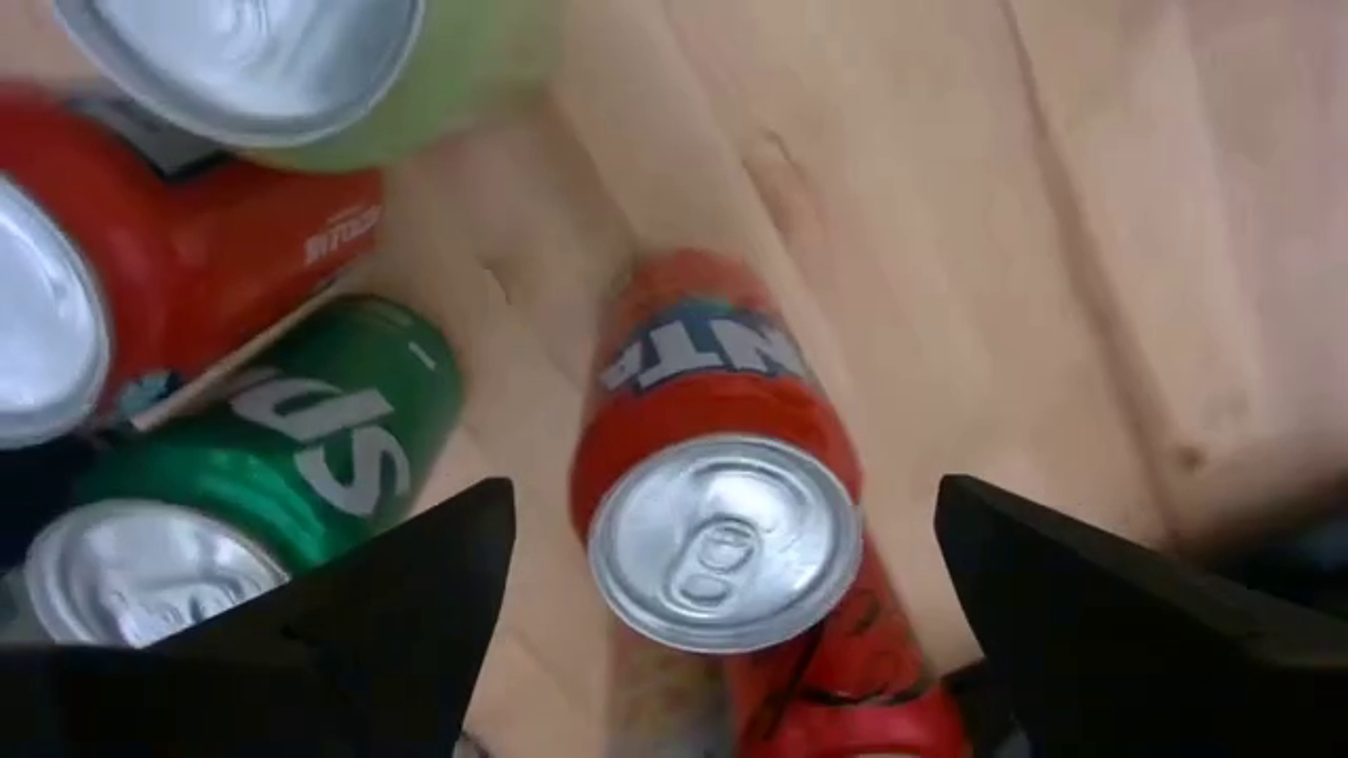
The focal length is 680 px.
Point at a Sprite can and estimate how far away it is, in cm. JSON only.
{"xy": [232, 474], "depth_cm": 13.4}
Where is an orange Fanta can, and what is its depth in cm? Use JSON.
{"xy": [723, 506], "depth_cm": 12.3}
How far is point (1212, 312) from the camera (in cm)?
24.1
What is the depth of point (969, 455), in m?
0.264
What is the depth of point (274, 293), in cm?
15.6
